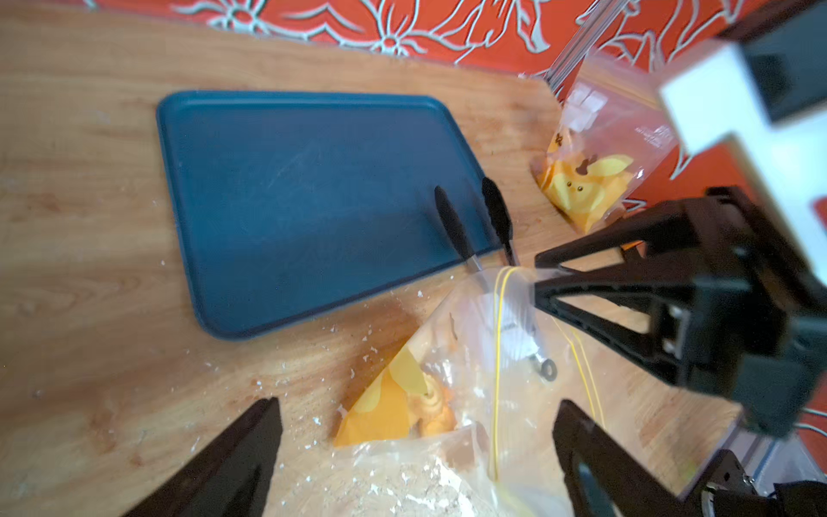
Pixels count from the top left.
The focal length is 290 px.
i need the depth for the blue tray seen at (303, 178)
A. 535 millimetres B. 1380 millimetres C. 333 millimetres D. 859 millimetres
C
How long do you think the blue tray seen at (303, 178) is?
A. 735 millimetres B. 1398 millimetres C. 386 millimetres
C
